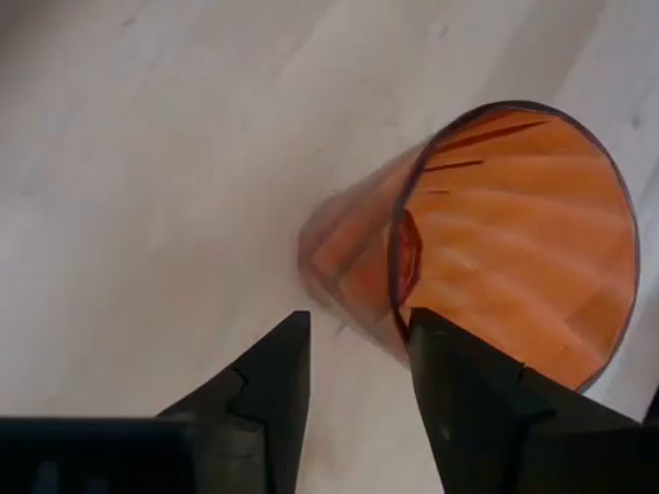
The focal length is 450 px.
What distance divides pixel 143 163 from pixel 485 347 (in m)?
0.170

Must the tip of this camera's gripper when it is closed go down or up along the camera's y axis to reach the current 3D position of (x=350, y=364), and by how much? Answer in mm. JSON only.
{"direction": "down", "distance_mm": 43}

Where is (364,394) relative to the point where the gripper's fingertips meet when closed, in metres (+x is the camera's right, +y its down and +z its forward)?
(0.014, 0.061, 0.135)

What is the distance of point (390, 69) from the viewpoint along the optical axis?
249 mm

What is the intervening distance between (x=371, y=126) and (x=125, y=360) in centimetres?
17.1

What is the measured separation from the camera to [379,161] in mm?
247

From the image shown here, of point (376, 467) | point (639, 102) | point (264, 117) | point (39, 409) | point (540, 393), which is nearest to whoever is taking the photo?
point (540, 393)

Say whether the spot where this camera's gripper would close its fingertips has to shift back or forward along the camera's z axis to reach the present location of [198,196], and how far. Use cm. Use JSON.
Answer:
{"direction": "forward", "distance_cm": 9.7}

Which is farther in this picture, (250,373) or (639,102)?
(639,102)

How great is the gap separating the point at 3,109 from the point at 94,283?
79 millimetres

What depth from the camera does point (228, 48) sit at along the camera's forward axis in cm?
21.1

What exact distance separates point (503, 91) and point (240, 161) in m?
0.175

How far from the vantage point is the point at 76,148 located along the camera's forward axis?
0.185 metres

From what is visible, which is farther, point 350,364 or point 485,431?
point 350,364

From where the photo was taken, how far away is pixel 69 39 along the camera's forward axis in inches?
7.19

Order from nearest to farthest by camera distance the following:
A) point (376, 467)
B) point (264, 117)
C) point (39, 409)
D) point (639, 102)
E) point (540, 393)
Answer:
1. point (540, 393)
2. point (39, 409)
3. point (264, 117)
4. point (376, 467)
5. point (639, 102)

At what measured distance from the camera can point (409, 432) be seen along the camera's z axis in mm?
258

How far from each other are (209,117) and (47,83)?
6.8 cm

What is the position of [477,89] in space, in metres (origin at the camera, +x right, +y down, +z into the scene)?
(0.089, -0.095, 0.274)

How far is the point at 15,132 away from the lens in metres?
0.175

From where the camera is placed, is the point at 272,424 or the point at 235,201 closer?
the point at 272,424

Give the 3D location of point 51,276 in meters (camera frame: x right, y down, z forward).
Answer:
(-0.118, 0.012, 0.181)

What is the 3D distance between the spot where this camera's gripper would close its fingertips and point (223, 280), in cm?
11.7

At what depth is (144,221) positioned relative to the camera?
197 millimetres

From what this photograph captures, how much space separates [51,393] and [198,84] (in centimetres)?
15.2

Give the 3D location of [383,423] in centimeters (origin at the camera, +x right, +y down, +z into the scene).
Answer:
(3.0, 9.9, 25.0)

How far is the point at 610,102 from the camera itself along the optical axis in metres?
0.325
